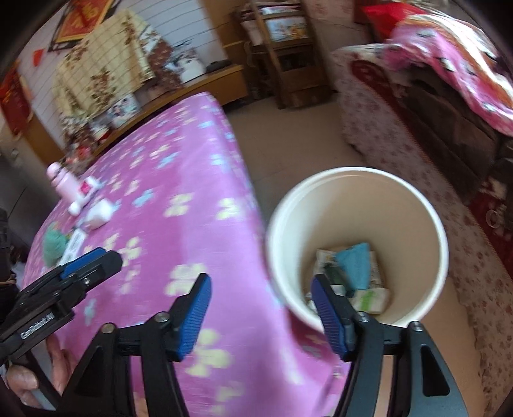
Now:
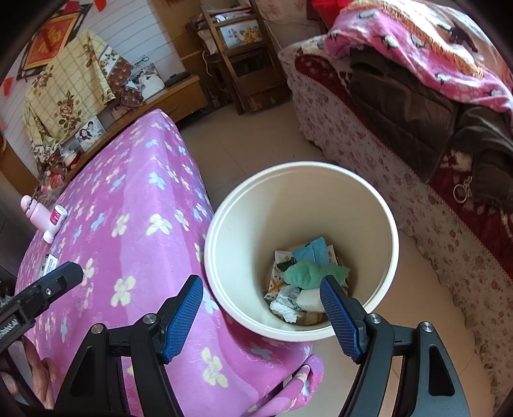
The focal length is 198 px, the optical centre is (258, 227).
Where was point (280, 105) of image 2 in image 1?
[322, 105]
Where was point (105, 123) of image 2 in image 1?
[141, 102]
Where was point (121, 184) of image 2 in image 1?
[172, 162]
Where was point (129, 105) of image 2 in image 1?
[167, 87]
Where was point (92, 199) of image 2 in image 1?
[133, 174]
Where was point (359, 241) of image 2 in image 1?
[404, 251]
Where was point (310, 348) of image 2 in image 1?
hidden
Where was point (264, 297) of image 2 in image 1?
[305, 295]
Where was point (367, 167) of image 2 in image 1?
[409, 179]
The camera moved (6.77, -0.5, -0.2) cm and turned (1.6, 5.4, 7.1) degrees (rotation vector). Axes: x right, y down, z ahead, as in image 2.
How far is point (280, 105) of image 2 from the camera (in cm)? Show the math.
Match in image 1: (322, 105)
Lens distortion: too large to triangulate
Estimated depth ≈ 121.9 cm
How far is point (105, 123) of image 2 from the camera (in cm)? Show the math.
Match in image 1: (141, 102)
Lens distortion: too large to triangulate
Estimated depth ≈ 112.0 cm
